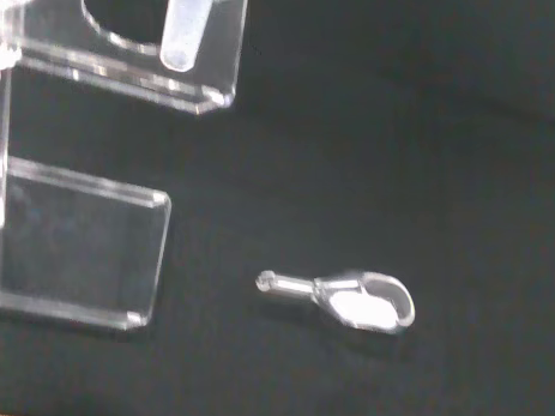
Question: Note to self: check how much farther the spot at (493, 119) is from the camera than the spot at (66, 151). Give it in millimetres.
Answer: 166

Question: What is the distance between the camera and the spot at (254, 5) in millimetres?
Answer: 628

Question: Now find how far the spot at (254, 5) is from the spot at (66, 151). Give it in millimetres.
Answer: 232

